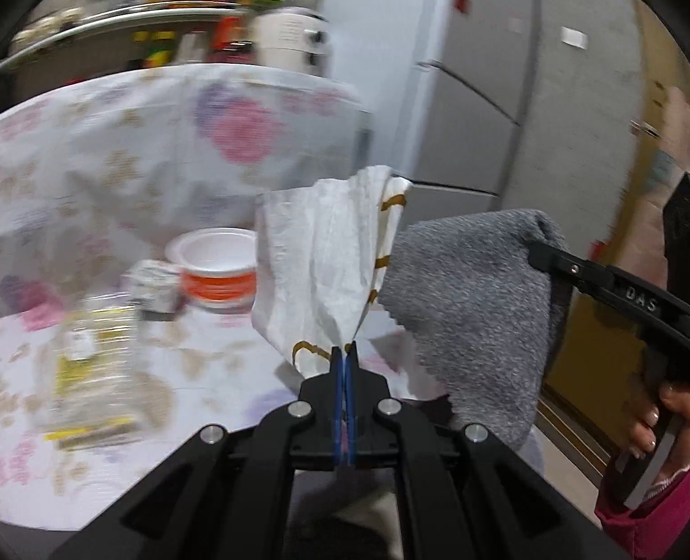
what depth is point x=274, y=372 at
A: 186 mm
B: 413 mm
C: 616 mm
D: 277 mm
D
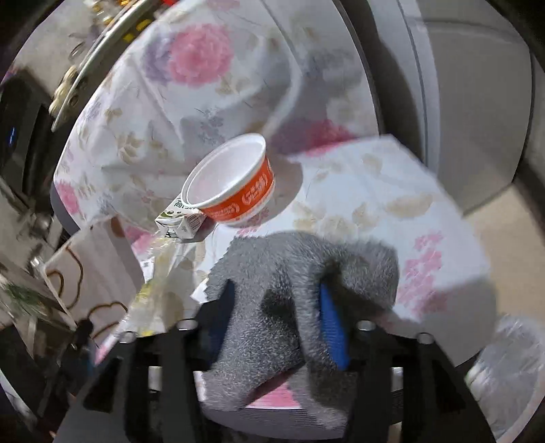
what depth is point x=347, y=360 at
A: 63 mm
B: 18 mm
C: 34 mm
A
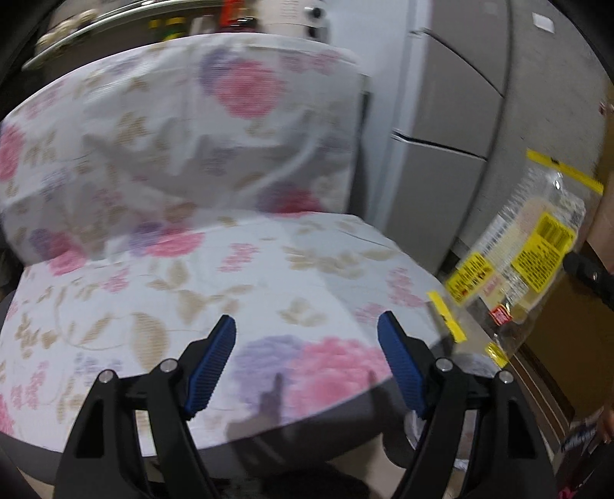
what depth is point x=271, y=311 at
A: 121 mm
B: 252 mm
B
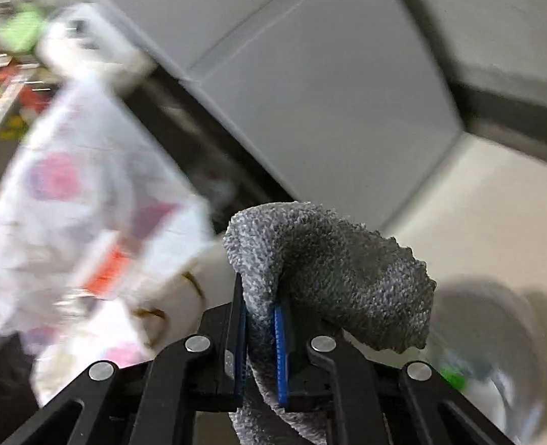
what depth is point x=70, y=201 at
A: 339 mm
B: 542 mm
B
